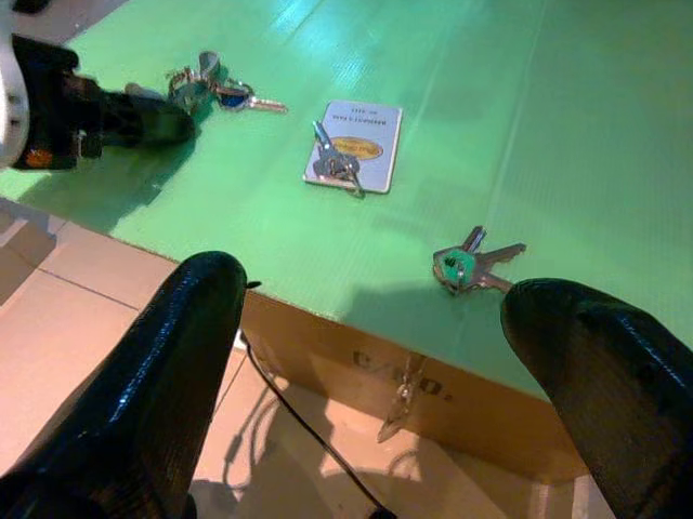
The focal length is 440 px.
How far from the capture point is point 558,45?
332 millimetres

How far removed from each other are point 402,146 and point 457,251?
0.286ft

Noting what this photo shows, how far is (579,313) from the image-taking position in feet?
0.255

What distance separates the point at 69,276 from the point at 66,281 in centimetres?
1.3

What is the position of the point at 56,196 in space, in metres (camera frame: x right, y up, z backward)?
(-0.179, 0.036, -0.270)

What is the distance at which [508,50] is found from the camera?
0.332 m

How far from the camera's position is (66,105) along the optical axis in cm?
22.2

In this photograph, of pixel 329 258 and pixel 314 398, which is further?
pixel 314 398

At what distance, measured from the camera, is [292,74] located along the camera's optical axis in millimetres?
328

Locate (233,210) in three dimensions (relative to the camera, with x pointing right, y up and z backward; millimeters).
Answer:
(-66, 26, -256)

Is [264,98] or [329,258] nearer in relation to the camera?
[329,258]

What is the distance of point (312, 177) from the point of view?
0.265 meters

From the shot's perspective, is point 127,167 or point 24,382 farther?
point 24,382

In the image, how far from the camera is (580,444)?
81 millimetres

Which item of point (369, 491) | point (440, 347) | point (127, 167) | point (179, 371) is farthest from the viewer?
point (369, 491)

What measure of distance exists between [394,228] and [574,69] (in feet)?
0.642

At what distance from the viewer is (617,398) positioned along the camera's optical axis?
6.9 cm

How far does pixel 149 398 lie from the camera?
6.0 centimetres

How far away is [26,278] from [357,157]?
0.887m

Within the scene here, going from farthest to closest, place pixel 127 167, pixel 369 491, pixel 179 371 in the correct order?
pixel 369 491, pixel 127 167, pixel 179 371

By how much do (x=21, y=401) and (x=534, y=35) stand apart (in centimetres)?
92.1

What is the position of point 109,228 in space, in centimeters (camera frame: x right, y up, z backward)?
(-13.8, 1.5, -25.4)

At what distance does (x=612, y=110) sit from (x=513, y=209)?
0.116 m
